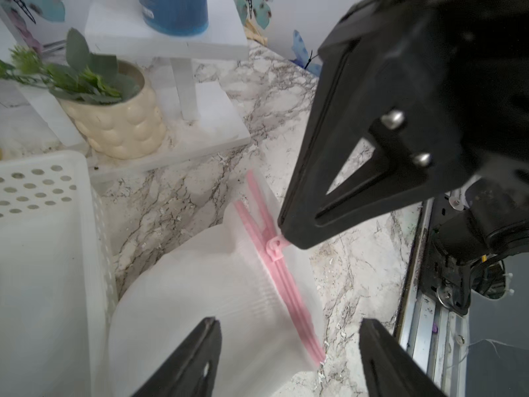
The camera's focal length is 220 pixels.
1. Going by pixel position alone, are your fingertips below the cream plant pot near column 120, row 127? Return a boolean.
True.
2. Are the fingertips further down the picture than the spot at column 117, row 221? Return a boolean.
True.
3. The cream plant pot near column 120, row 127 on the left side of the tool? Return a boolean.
True
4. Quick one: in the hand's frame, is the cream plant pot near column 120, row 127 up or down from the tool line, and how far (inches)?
I'd say 1.7 inches up.
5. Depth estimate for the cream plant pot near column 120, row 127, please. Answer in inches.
Depth: 10.5 inches.
